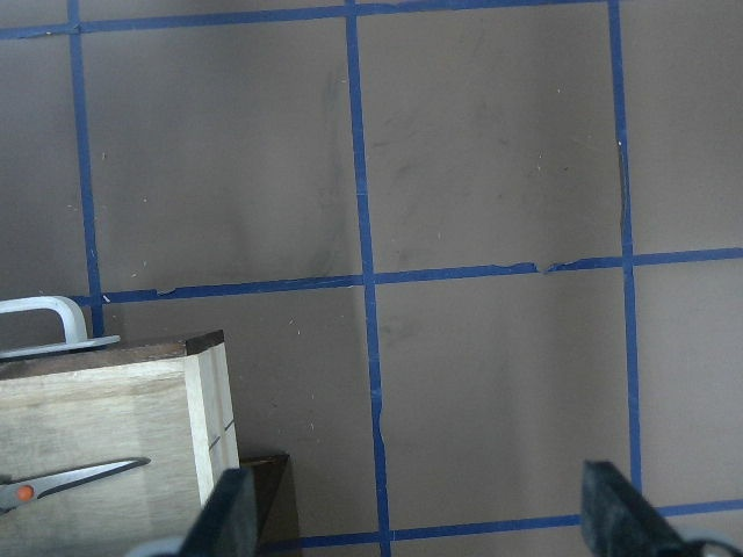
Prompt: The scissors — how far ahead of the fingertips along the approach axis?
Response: 19 cm

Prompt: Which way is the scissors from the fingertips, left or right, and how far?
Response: 25 cm left

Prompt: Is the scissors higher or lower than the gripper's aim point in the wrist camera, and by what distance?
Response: 10 cm down

